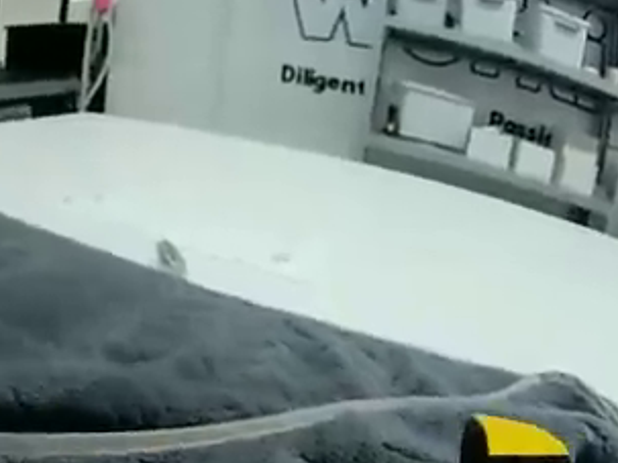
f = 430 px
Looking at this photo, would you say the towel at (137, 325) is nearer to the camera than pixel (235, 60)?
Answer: Yep
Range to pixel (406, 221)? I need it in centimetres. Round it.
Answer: 57 centimetres
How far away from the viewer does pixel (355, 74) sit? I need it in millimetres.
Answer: 2464 millimetres
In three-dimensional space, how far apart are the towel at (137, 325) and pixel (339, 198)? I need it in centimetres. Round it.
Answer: 41 centimetres
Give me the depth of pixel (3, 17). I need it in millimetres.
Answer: 3154 millimetres
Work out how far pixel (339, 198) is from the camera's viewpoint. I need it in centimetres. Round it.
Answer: 60 centimetres
